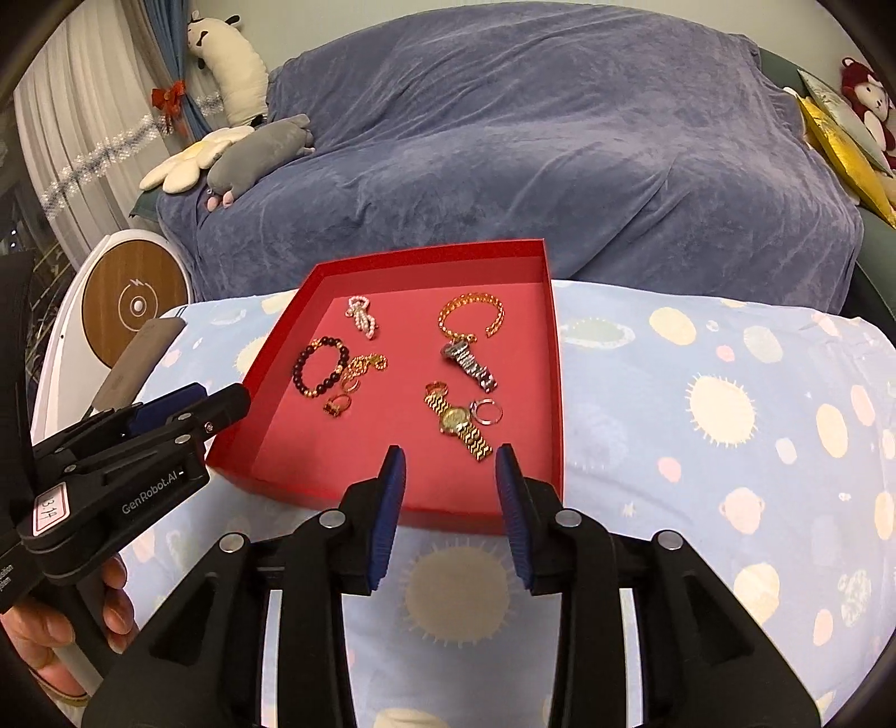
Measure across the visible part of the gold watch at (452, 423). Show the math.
True size ≈ 2.4 cm
Opposite edges: (440, 431), (470, 413)
Size in pixels = √((470 − 440)² + (431 − 413)²) = 35 px
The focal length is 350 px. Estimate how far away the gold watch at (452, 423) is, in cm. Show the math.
Distance = focal length × true size ÷ size in pixels = 350 × 2.4 ÷ 35 = 24.0 cm
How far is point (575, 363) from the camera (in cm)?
25.6
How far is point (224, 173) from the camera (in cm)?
83.1
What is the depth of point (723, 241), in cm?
53.5
